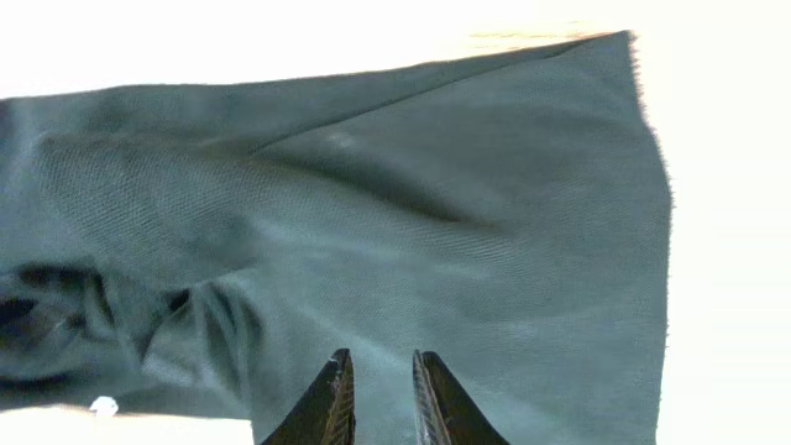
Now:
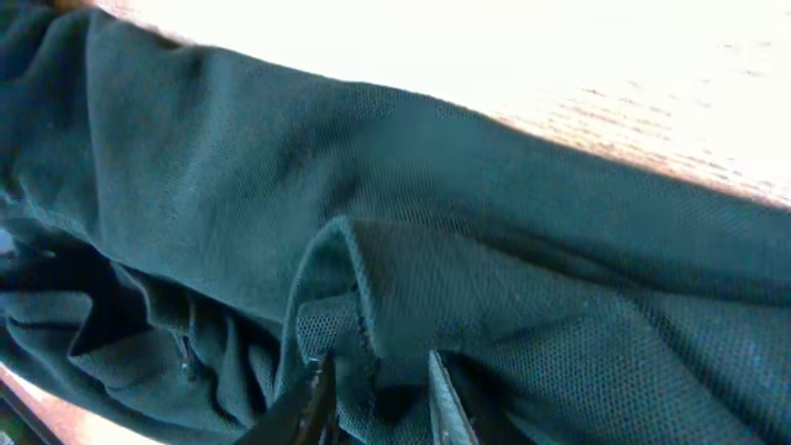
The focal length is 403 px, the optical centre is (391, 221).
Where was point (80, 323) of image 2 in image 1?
out of view
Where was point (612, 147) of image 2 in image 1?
[265, 74]
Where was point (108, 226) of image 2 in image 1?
out of view
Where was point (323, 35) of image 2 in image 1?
[86, 67]
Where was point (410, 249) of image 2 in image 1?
[166, 164]
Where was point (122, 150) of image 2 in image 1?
out of view
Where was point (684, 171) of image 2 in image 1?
[300, 73]
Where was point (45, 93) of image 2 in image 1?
out of view
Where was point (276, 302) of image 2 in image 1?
[107, 243]
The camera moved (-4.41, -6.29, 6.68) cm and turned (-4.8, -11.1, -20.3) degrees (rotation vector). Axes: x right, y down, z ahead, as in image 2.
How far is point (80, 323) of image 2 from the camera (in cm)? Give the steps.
Same point in image 1: out of view, so can't triangulate
Depth by eye ~ 15.5 cm
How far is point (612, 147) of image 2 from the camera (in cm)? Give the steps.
Same point in image 1: (265, 74)
Lens distortion: small
Corrected for the turn = (265, 74) rotated by (4.8, 11.1, 20.3) degrees = (406, 18)
Shift in x = 406 - 612 = -206 px
Pixels from centre = 406 - 391 = 15 px
Depth = (focal length * move right - pixels from centre * move ahead) / shift = (403 * (-4.41) - 15 * 6.68) / (-206) = (-1777.23 - 100.2) / (-206) = -1877.43 / (-206) = 9.1 cm
